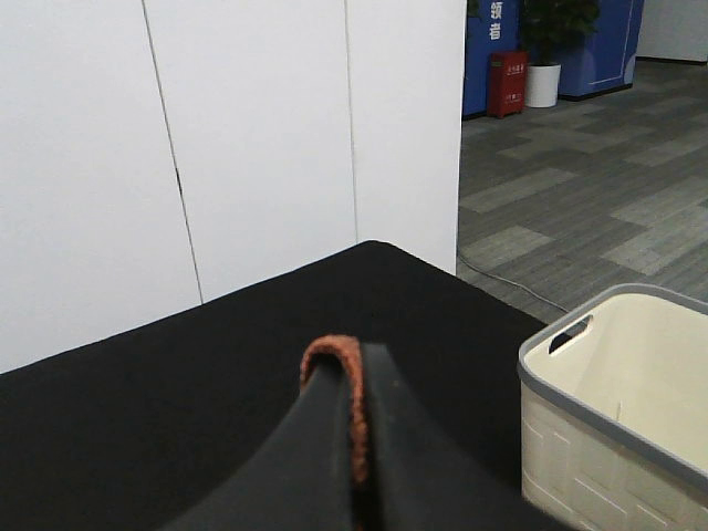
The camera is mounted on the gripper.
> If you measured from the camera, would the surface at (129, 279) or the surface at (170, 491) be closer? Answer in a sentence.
Of the two, the surface at (129, 279) and the surface at (170, 491), the one nearest the camera is the surface at (170, 491).
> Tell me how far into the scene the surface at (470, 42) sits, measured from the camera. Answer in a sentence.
The camera's distance to the surface at (470, 42) comes out to 4967 mm.
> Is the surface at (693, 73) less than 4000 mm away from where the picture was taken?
no
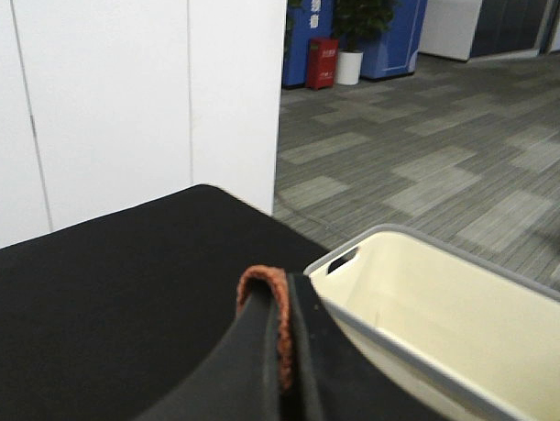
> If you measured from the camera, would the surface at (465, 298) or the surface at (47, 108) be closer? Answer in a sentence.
Of the two, the surface at (465, 298) and the surface at (47, 108), the one nearest the camera is the surface at (465, 298).
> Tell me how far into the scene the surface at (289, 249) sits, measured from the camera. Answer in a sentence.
The camera's distance to the surface at (289, 249) comes out to 1049 mm.
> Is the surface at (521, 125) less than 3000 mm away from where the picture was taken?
no
